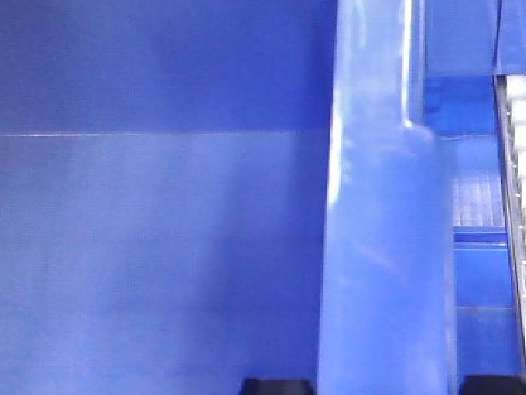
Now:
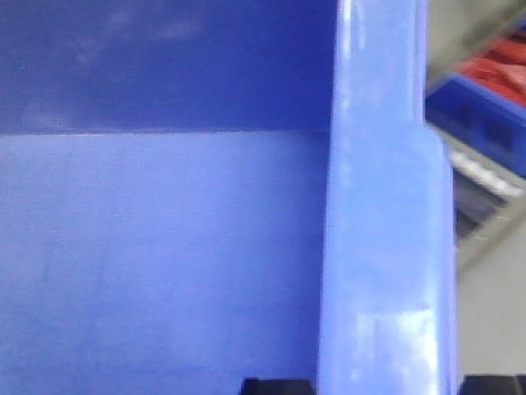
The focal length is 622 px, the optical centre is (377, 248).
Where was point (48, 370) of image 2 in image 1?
[46, 374]
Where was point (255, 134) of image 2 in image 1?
[254, 136]
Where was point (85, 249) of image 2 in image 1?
[83, 251]
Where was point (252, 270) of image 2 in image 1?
[252, 273]
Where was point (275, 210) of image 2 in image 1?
[274, 212]
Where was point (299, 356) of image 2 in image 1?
[298, 360]
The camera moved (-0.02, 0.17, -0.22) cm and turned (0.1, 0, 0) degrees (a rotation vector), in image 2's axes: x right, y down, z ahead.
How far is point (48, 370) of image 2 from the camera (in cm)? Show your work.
Match in image 1: (46, 374)
Lens distortion: small
Corrected for the turn = (46, 374) rotated by (-0.1, 0, 0) degrees = (46, 375)
Parallax in y = 375 − 370 = 5 px, too small to triangulate
Depth ≈ 27.9 cm
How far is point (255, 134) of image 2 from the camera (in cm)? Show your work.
Match in image 1: (254, 136)
Lens distortion: small
Corrected for the turn = (254, 136) rotated by (-0.1, 0, 0) degrees = (254, 137)
Parallax in y = 137 − 134 = 3 px, too small to triangulate
Depth ≈ 32.0 cm
